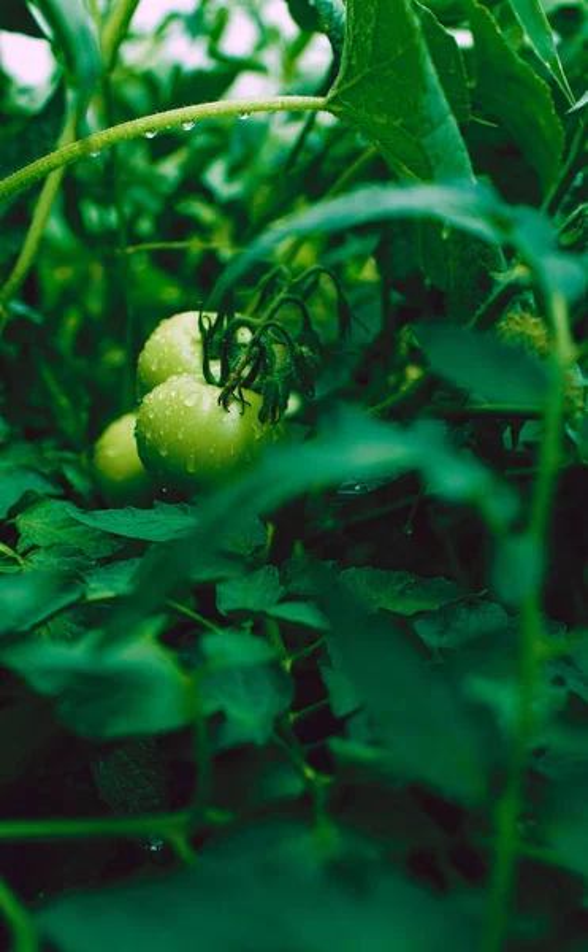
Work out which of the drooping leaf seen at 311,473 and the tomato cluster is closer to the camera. drooping leaf
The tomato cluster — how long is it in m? 0.095
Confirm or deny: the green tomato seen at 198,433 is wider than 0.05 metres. yes
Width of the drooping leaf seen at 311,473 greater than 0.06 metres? no
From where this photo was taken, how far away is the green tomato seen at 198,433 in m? 0.594
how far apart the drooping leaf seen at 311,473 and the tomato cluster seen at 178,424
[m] 0.246
